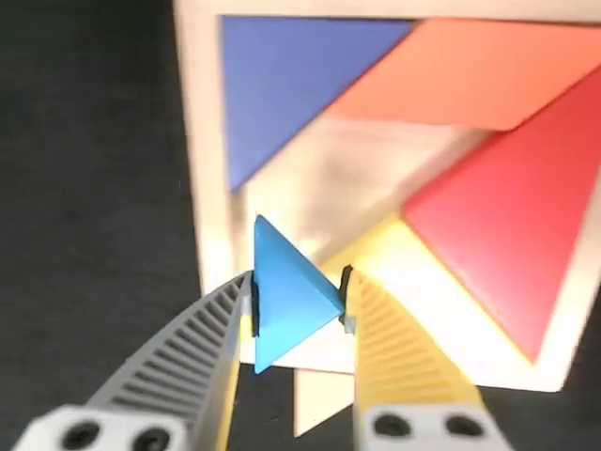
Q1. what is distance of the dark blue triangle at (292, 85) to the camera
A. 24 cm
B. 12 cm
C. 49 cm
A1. B

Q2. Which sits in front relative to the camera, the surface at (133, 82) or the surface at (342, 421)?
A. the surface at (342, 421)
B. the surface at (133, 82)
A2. B

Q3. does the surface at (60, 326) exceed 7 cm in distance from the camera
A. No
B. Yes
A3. B

